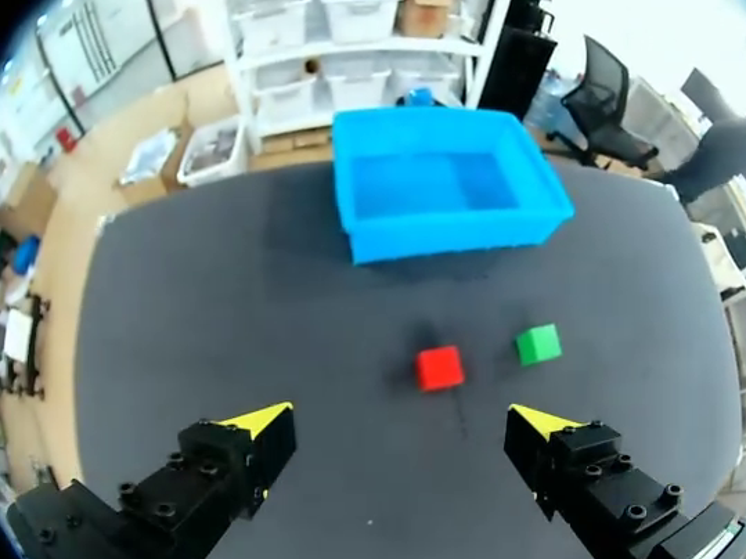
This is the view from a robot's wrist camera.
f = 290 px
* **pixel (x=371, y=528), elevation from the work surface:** 0.0 centimeters.
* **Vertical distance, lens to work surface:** 25.7 centimeters.
